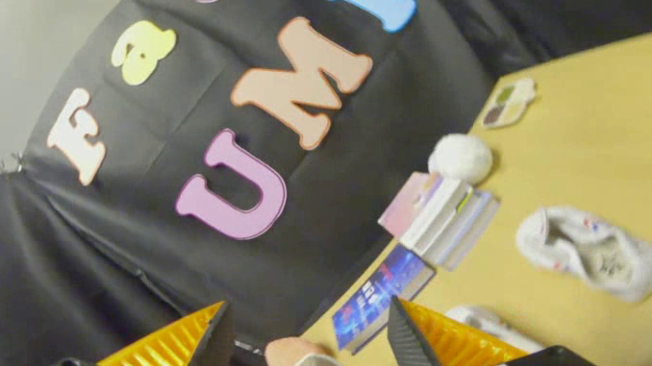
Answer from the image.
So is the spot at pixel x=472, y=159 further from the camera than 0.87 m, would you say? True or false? false
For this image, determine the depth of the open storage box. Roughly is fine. No open storage box in view, so I can't say.
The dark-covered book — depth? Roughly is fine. 0.60 m
